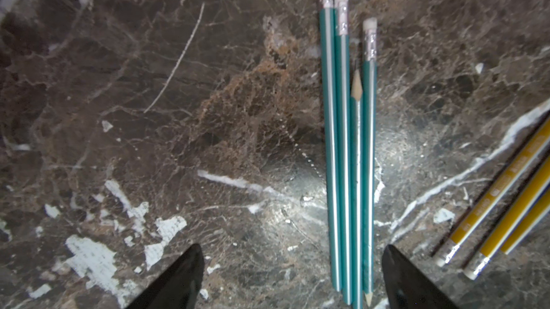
distance, fingertips to the teal pencils at [342, 161]: 5.7 centimeters.
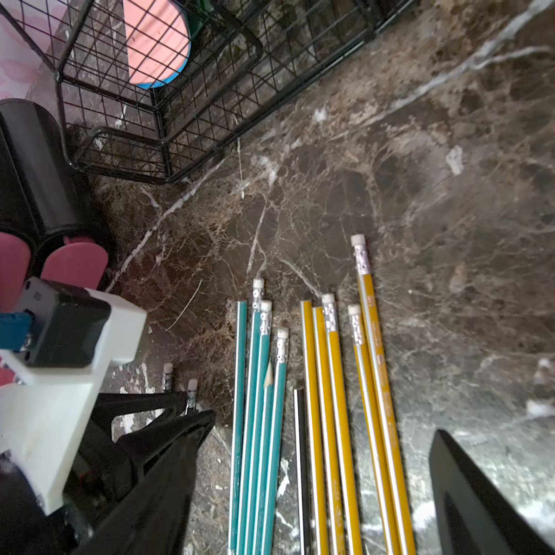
distance, fingertips to the rack at [190, 95]: 24.6 centimeters.
